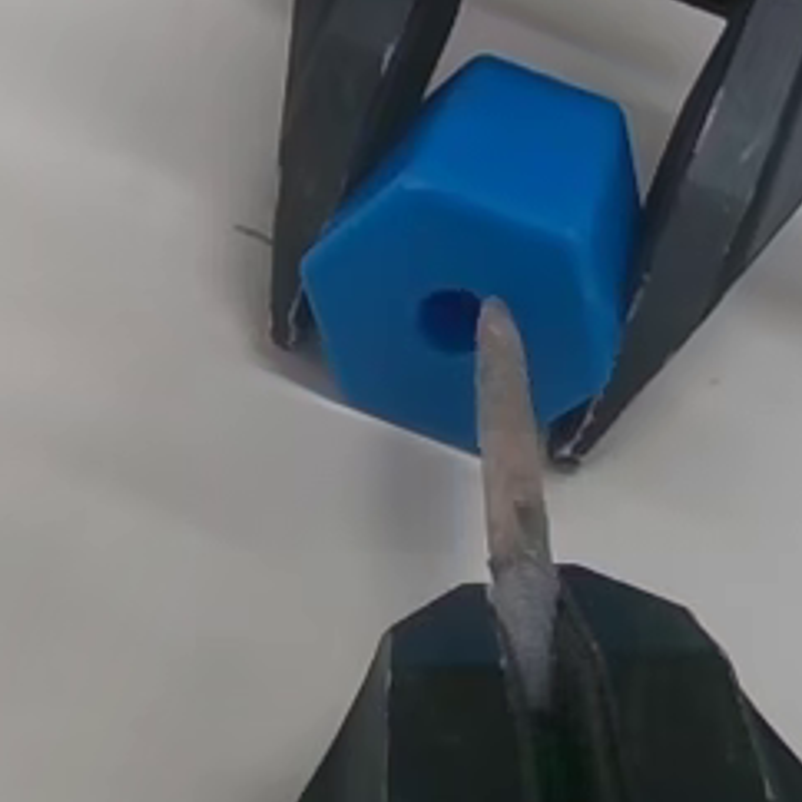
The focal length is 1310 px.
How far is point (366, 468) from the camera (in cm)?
13.9
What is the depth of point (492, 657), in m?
0.077
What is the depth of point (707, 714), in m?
0.071
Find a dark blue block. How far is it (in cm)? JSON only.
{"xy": [508, 193], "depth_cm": 13.5}
